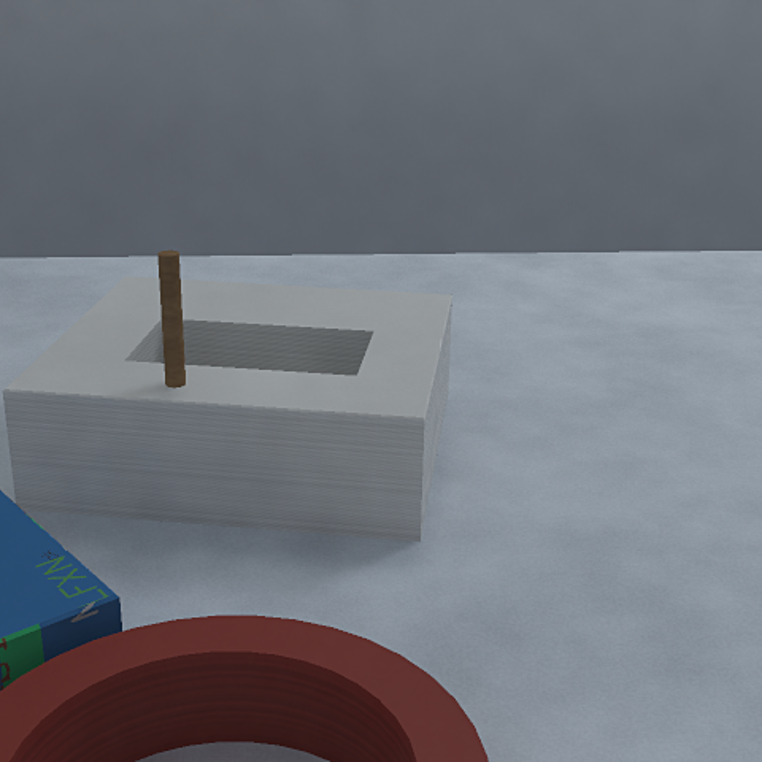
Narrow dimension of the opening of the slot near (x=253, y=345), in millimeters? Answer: roughly 38 millimetres
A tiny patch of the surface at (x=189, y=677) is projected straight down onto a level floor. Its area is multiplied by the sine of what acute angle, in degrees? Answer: roughly 0 degrees
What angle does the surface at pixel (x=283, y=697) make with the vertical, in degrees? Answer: roughly 0 degrees
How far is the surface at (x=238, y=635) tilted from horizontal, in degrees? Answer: roughly 0 degrees
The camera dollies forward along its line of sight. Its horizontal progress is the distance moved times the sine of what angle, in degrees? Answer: roughly 67 degrees
